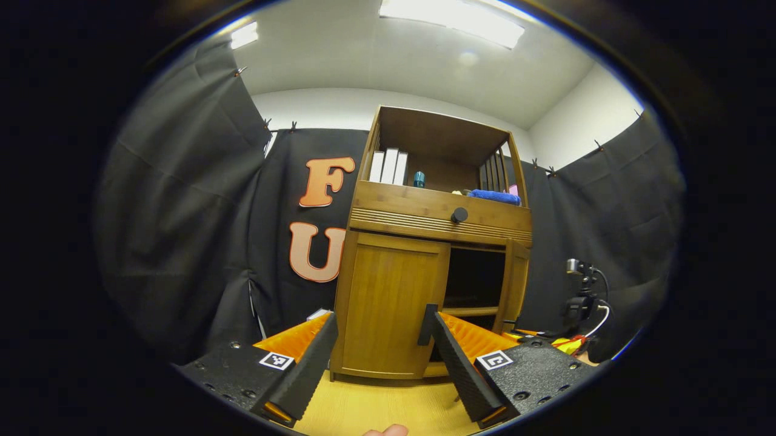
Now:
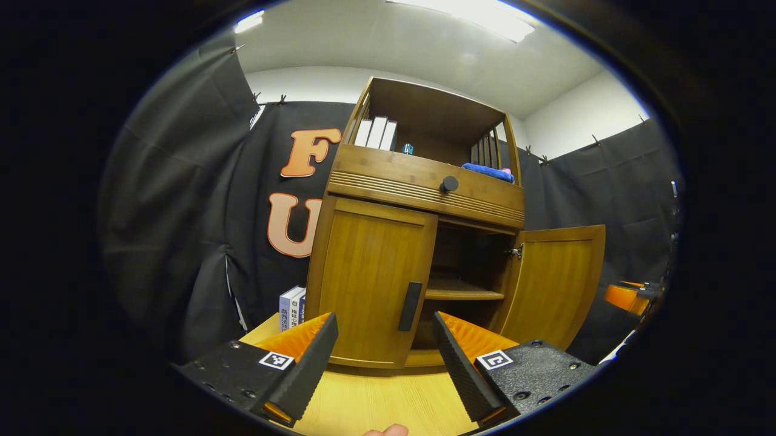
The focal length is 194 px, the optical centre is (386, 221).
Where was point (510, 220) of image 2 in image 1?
[518, 241]
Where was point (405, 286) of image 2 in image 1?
[423, 307]
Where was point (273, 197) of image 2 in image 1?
[293, 226]
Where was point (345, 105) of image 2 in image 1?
[356, 131]
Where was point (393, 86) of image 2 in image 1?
[400, 114]
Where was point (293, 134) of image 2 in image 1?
[308, 163]
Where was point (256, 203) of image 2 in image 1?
[276, 231]
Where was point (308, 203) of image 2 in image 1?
[328, 232]
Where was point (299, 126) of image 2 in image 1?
[312, 154]
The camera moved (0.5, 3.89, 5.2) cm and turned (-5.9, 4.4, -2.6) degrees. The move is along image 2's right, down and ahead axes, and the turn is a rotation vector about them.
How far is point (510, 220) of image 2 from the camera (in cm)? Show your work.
Same point in image 1: (518, 241)
Lens distortion: too large to triangulate
Depth by eye ≈ 46.3 cm
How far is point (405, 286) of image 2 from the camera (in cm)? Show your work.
Same point in image 1: (423, 307)
Lens distortion: too large to triangulate
Depth by eye ≈ 43.1 cm
